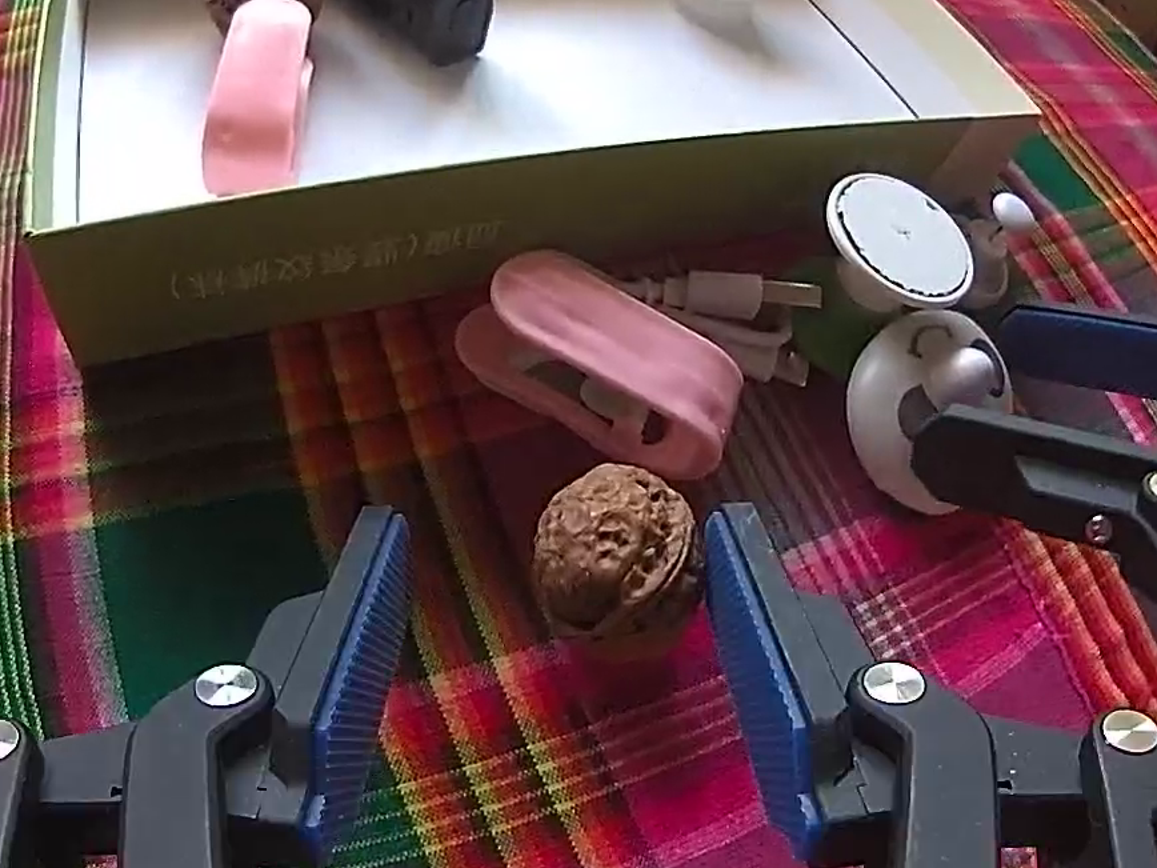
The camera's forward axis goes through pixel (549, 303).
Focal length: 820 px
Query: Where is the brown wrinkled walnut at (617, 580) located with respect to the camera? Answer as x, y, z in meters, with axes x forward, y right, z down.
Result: (0.107, 0.009, 0.036)
